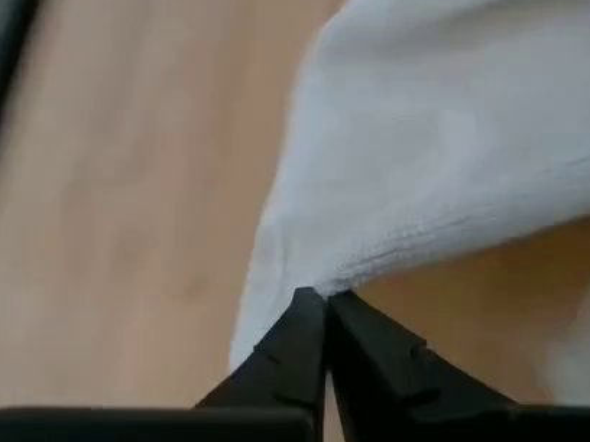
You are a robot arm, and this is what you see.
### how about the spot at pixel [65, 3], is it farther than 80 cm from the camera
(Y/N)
N

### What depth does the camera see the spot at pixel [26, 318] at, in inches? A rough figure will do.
12

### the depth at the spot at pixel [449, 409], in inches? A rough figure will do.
2

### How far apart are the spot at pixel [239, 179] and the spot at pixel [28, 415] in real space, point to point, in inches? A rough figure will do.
8

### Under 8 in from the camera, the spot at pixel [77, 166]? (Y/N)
N

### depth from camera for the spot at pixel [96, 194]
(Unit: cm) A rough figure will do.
29

